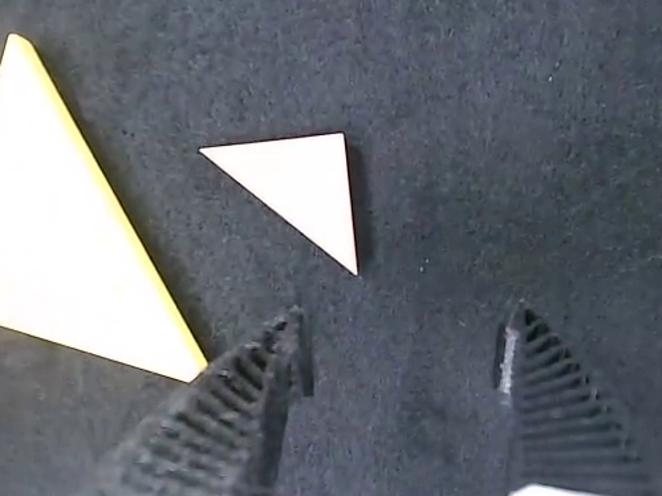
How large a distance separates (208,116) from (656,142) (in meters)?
0.115

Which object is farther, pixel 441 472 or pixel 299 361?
pixel 441 472

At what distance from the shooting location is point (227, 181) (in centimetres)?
15.7

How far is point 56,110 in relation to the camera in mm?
155

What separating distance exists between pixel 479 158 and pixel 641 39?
0.050 meters

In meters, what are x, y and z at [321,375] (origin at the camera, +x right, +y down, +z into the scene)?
(-0.002, 0.034, 0.162)

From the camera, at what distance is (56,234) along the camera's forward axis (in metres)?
0.158

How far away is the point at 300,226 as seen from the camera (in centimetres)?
15.5

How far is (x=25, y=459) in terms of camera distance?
0.551 ft

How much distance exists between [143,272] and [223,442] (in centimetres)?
7.5

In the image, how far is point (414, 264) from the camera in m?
0.157

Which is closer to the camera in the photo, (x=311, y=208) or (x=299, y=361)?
(x=299, y=361)

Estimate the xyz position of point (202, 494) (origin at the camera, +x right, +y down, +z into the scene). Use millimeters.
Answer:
(-18, 34, 85)

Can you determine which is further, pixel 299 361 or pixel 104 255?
pixel 104 255

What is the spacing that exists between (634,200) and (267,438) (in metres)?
0.113

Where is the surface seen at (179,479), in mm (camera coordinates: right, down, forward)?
(-21, 33, 87)

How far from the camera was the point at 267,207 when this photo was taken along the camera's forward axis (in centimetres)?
15.7

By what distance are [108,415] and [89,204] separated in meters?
0.057

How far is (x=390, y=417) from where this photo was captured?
0.162 meters

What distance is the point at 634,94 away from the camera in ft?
0.496

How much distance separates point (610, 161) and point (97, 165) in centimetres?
13.2
